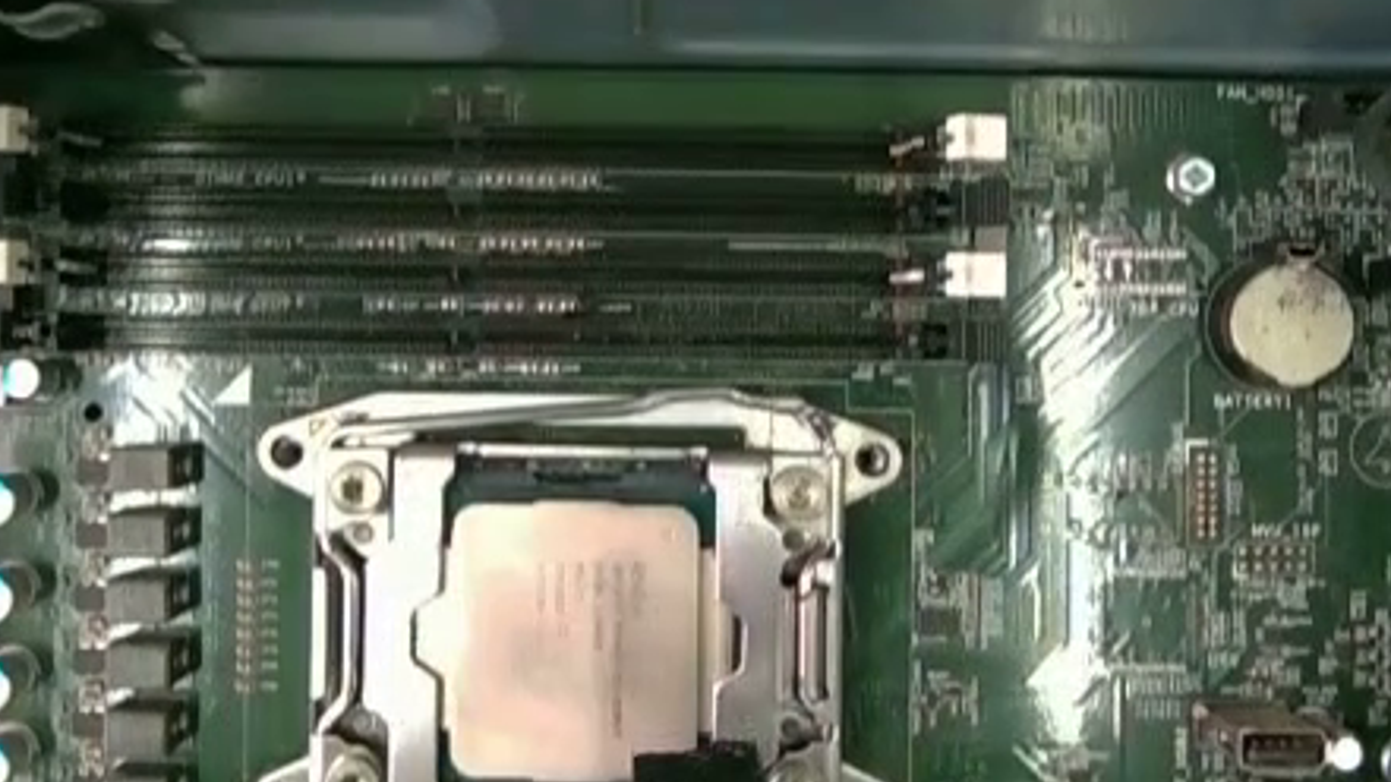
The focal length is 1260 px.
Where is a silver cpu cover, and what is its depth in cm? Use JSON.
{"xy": [566, 584], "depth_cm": 19.3}
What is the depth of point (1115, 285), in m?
0.20
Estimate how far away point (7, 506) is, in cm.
19.3
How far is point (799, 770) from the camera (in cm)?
19.5
